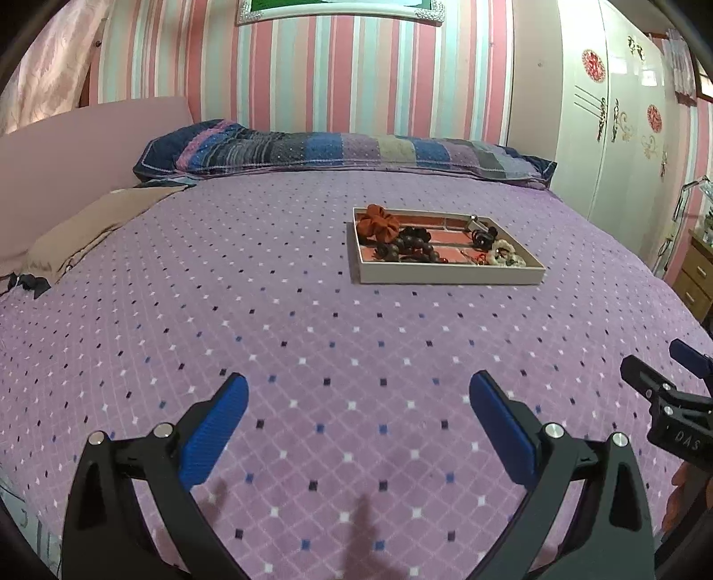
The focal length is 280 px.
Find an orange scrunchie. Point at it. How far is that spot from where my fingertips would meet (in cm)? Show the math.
Where the fingertips would meet: pixel (356, 364), depth ≈ 13.1 cm
Orange scrunchie: pixel (379, 224), depth ≈ 46.8 cm
Forward = object depth − fingertip depth = 46.8 − 13.1 = 33.7 cm
Right of the fingertips ≈ 4.0 cm
Down from the fingertips ≈ -15.3 cm
Total distance = √(forward² + right² + down²) = √(33.7² + 4.0² + (-15.3)²) = 37.2 cm
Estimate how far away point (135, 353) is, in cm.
24.8
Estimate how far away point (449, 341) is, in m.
0.301
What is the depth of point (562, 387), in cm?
23.3
